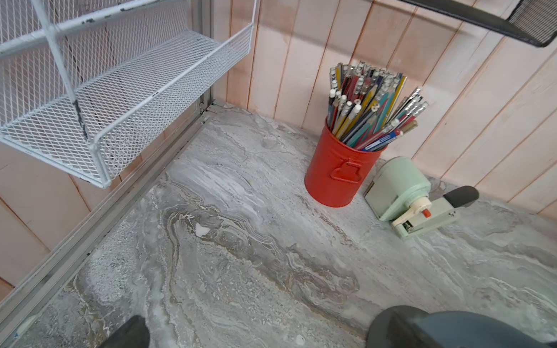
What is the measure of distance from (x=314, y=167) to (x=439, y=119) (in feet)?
0.906

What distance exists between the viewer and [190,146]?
42.5cm

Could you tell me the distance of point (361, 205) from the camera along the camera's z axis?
0.413 meters

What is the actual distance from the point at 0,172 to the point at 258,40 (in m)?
0.412

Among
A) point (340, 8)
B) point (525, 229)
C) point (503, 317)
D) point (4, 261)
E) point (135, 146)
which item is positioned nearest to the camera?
point (135, 146)

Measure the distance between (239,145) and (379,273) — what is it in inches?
11.95

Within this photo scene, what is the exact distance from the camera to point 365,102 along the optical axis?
0.968 feet

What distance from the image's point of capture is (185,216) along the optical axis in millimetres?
330

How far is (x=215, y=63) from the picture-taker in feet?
1.001

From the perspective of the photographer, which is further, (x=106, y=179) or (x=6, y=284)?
(x=6, y=284)

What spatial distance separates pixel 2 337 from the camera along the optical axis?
0.671 feet

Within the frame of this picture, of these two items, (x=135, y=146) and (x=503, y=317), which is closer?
(x=135, y=146)

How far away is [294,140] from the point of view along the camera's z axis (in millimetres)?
496

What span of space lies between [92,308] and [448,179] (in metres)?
0.646

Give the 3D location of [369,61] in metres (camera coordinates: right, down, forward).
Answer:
(0.159, -0.185, 0.442)

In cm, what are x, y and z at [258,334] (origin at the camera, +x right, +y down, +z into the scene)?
(-2.2, 16.5, 25.5)

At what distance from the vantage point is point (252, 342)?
0.817ft

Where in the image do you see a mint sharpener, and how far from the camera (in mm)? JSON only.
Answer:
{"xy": [403, 190], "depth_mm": 349}
